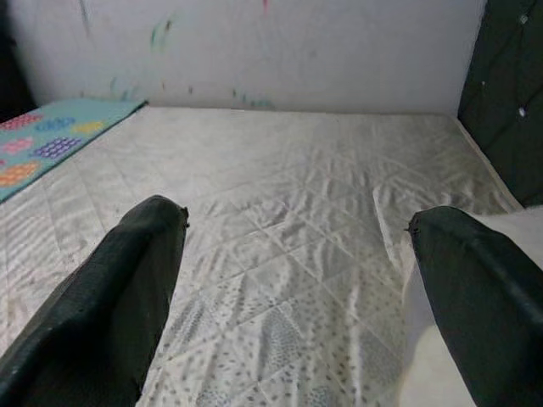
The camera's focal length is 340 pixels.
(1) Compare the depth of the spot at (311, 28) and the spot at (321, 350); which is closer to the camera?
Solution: the spot at (321, 350)
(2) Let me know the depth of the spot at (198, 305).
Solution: 57.3 cm
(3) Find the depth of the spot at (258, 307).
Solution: 56.6 cm
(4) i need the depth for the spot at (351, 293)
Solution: 58.4 cm
